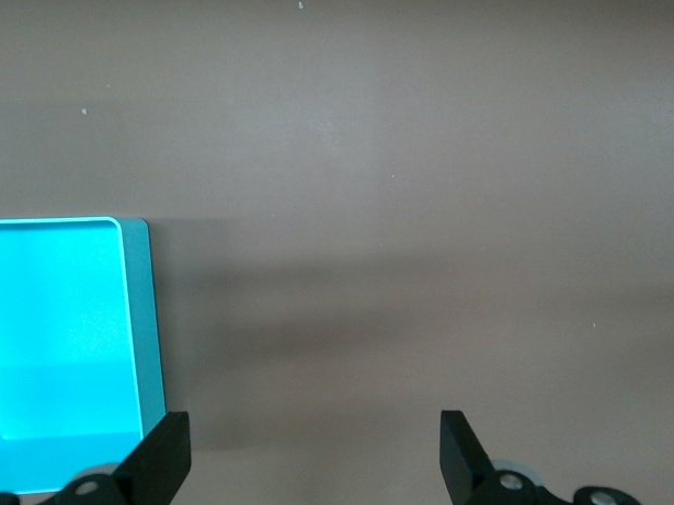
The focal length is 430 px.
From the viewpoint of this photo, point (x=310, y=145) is 55.1 centimeters away.
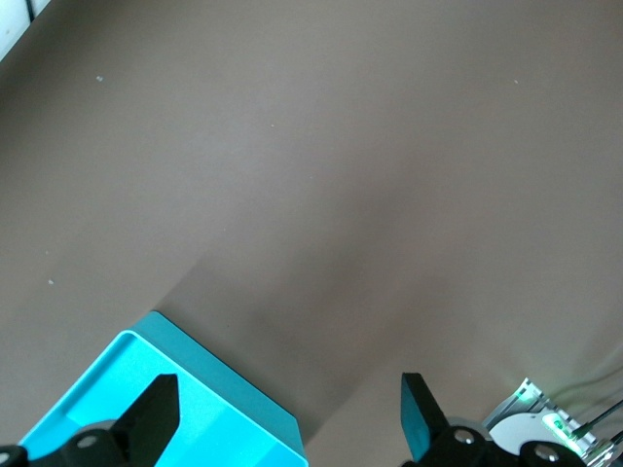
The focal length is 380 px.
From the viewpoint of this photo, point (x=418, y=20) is 53.7 centimeters away.
